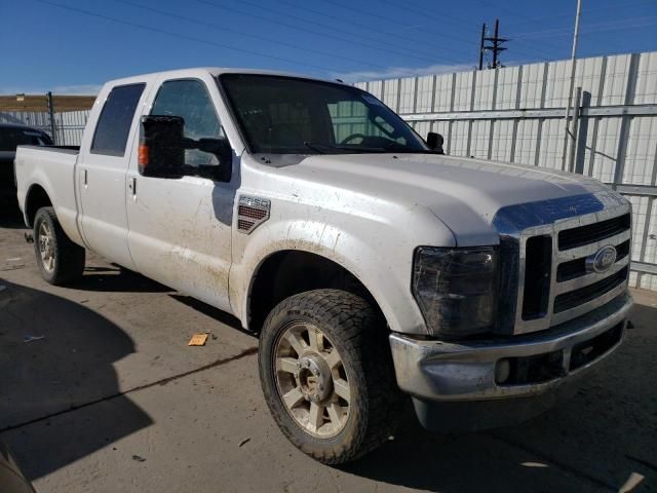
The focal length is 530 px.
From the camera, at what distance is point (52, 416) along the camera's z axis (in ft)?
10.2

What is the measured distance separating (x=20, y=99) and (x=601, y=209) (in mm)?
26182

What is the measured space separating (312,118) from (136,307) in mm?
2595

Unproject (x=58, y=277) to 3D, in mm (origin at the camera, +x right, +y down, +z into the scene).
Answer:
(-2829, 327, 5559)

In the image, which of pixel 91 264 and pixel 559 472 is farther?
pixel 91 264

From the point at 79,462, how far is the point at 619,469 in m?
2.78

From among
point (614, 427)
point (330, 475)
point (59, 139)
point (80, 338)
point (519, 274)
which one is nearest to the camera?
point (519, 274)

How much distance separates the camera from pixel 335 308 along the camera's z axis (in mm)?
2514

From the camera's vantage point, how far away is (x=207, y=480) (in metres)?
2.60

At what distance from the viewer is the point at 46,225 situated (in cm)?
554

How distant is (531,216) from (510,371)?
67cm

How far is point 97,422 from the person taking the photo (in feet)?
10.0

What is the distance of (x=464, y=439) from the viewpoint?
120 inches

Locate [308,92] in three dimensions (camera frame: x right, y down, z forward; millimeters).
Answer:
(-148, -1132, 3922)

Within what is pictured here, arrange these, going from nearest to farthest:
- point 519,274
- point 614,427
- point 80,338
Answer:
1. point 519,274
2. point 614,427
3. point 80,338

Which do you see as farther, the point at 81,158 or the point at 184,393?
the point at 81,158

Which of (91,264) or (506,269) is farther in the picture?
(91,264)

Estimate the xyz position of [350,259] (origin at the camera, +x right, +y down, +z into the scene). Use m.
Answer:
(0.10, 0.06, 2.38)

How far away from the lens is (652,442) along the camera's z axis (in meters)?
3.03

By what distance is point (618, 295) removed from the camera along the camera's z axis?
2885 millimetres

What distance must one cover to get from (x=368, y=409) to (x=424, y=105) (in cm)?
665

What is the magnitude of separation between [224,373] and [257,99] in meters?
1.90

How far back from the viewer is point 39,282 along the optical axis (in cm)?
578
